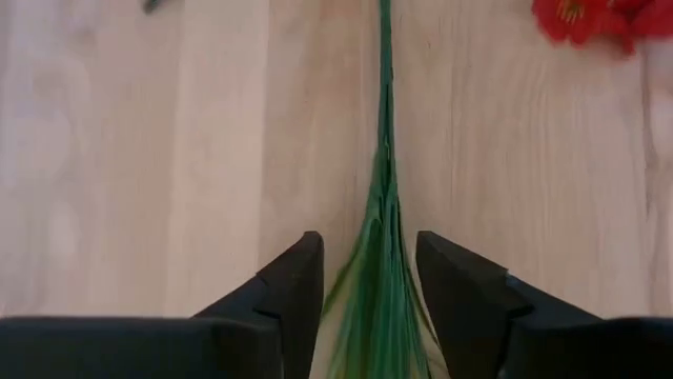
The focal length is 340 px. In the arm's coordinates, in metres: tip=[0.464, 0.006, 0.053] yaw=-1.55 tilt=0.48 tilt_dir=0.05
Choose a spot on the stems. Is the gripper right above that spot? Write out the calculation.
Stems: at (383, 304)
Going straight down, the gripper lands at: (363, 249)
Error right in the picture: about 0.008 m
Error up in the picture: about -0.024 m
Picture right, in the arm's axes = (cos(yaw), sin(yaw)) = (cos(-1.55), sin(-1.55)) = (0.021, -1.000)
Picture up, in the arm's axes = (-sin(yaw), cos(yaw)) = (1.000, 0.021)
Move = error right * picture right + error up * picture up = 0.008 * (0.021, -1.000) + (-0.024) * (1.000, 0.021) = (-0.024, -0.009) m
New position = tip + move = (0.464, 0.006) + (-0.024, -0.009) = (0.440, -0.003) m
Distance to move = sqrt((-0.024)^2 + (-0.009)^2) = 0.026 m
Lined up (within 0.02 m)? 0.026 >= 0.02, so no
